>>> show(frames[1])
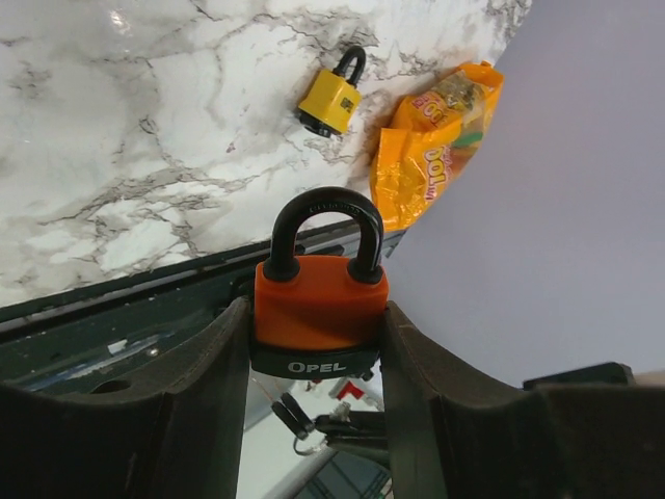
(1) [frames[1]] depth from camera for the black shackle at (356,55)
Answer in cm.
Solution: That's 30.2 cm.
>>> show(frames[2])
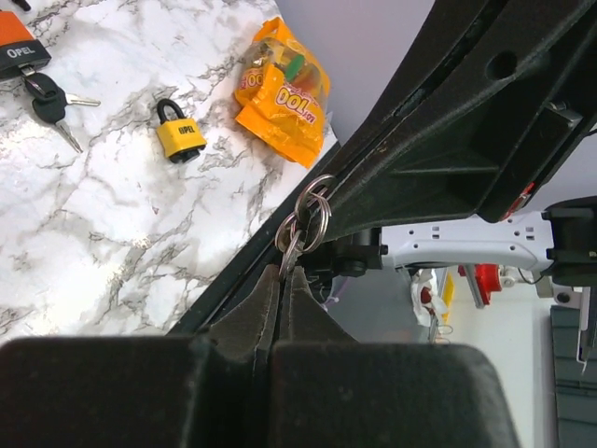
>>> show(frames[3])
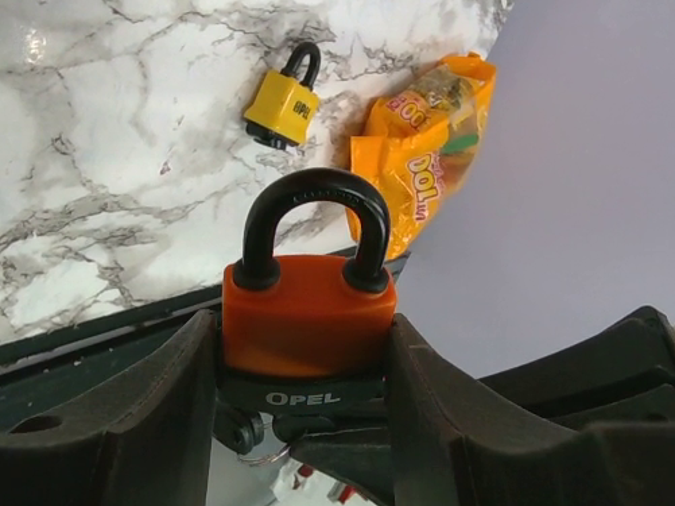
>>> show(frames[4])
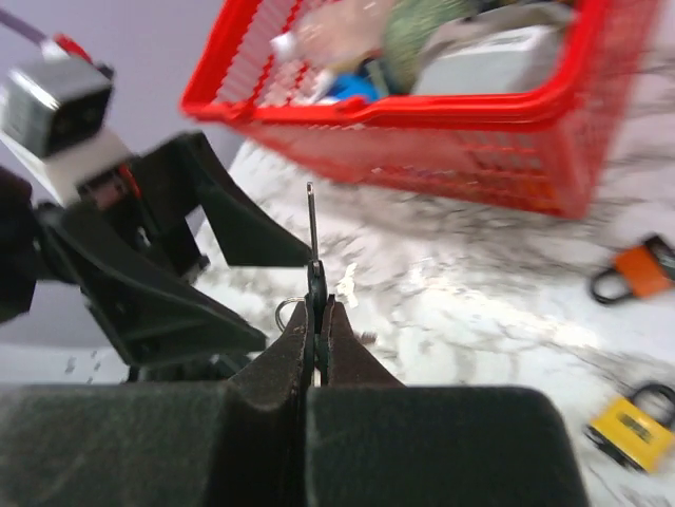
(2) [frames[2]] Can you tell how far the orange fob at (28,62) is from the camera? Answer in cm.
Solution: Its depth is about 29.3 cm.
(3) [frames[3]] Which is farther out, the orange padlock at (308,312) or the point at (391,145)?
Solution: the point at (391,145)
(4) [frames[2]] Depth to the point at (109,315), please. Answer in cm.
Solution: Approximately 34.1 cm.
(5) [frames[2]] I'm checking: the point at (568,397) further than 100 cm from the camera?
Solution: Yep
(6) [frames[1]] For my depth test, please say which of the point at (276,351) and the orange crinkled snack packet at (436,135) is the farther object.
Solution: The orange crinkled snack packet at (436,135) is further away.
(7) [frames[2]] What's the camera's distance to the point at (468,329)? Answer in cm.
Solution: About 257.6 cm.
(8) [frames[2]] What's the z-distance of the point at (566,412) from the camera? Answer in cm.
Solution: 191.2 cm or so.
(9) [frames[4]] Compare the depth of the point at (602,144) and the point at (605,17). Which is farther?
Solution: It's the point at (602,144).
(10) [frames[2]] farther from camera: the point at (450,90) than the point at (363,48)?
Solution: Nope
